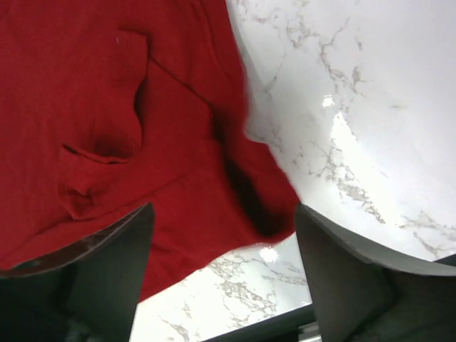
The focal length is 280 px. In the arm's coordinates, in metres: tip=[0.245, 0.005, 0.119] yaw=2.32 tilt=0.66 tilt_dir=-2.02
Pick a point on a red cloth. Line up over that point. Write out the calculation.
Red cloth: pixel (124, 95)
Going straight down, the gripper lands at: (256, 165)
Gap right in the picture ≈ -0.125 m
Gap up in the picture ≈ 0.061 m
Picture right, in the arm's axes = (cos(yaw), sin(yaw)) = (cos(2.32), sin(2.32)) = (-0.681, 0.732)
Picture up, in the arm's axes = (-sin(yaw), cos(yaw)) = (-0.732, -0.681)
Move = gap right × picture right + gap up × picture up = -0.125 × (-0.681, 0.732) + 0.061 × (-0.732, -0.681) = (0.040, -0.133) m
Goal = tip + move = (0.245, 0.005) + (0.040, -0.133) = (0.285, -0.128) m
Length of the move = √(0.040² + (-0.133)²) = 0.139 m
Lined up before moving (within 0.02 m)? 0.139 ≥ 0.02, so no
